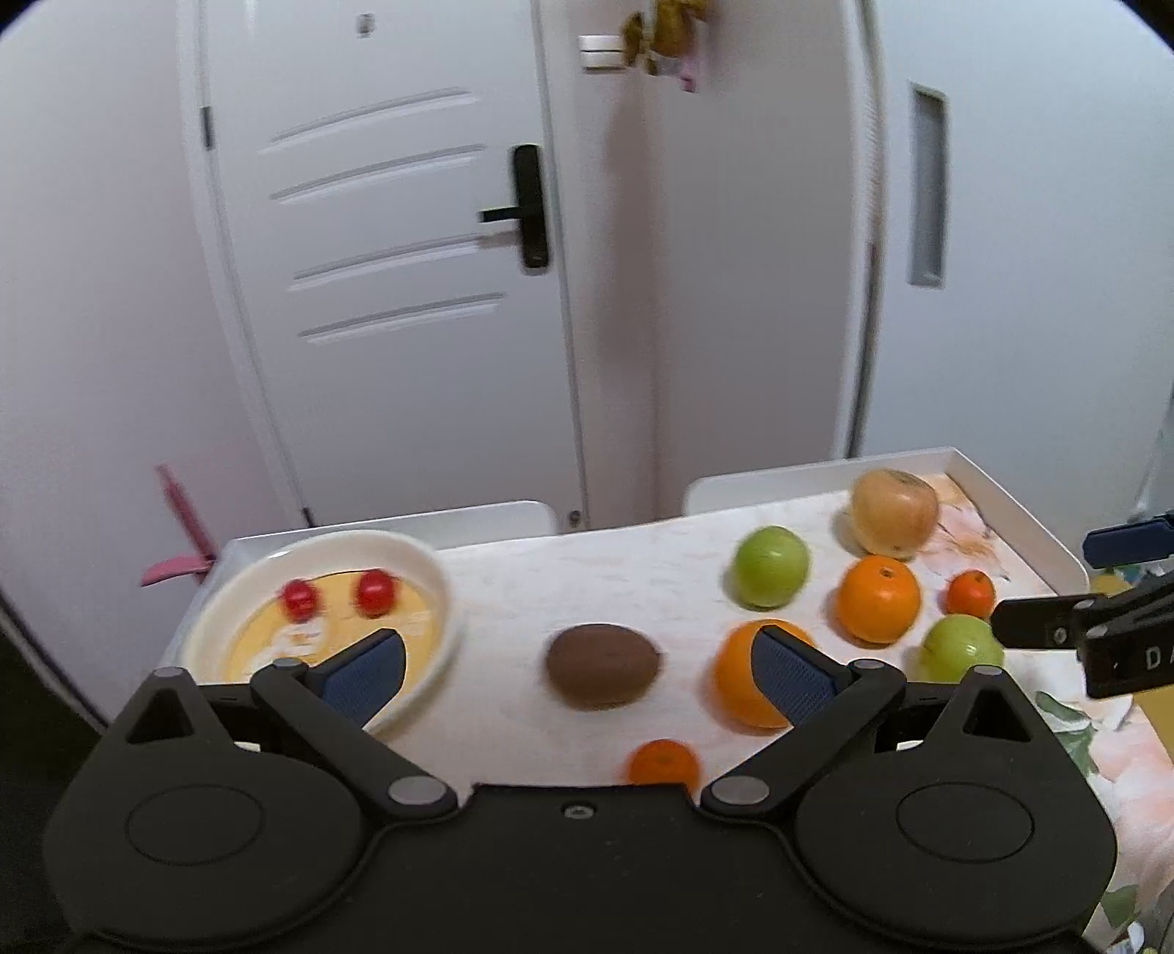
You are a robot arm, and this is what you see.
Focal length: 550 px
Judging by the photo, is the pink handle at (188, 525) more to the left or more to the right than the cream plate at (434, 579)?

Left.

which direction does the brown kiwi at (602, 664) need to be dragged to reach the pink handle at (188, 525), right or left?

Left.

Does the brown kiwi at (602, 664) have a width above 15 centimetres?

No.

